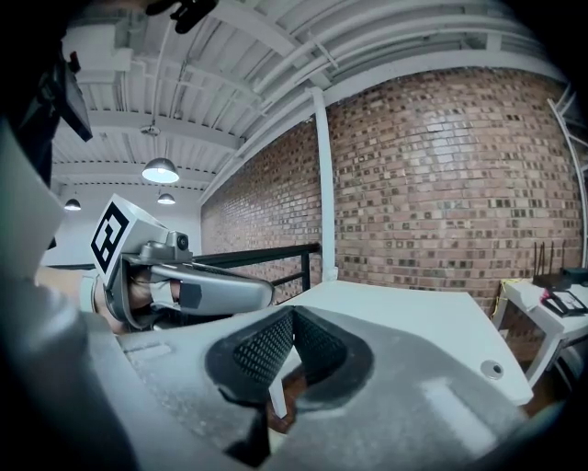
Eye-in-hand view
What depth would a depth sensor at the camera report for pixel [215, 211]? In cm, please.

That's 275.5cm.

Can you see whether pixel [329, 262] or pixel [401, 274] is farther from the camera?

The farther one is pixel [329, 262].

Which is nearest the camera out of pixel [294, 210] and pixel [242, 138]?

pixel [294, 210]

Estimate how far pixel [401, 274] lies from pixel [195, 237] in the physical scene. In cm, please.

491.5cm or so.

Along the viewing direction, how far away is pixel [178, 285]? In cm, please.

Somewhere near 8.4cm.

